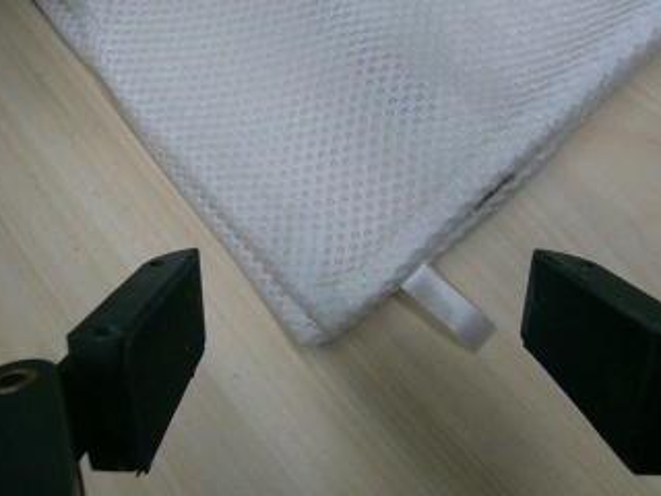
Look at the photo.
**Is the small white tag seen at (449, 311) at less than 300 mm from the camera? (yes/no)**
Yes

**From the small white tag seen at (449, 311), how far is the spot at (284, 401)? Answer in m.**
About 0.061 m

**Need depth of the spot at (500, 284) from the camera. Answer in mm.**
About 143 mm

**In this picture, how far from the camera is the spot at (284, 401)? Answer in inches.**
About 5.7 in

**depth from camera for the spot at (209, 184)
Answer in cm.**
About 15.8 cm

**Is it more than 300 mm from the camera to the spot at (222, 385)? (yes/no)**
No

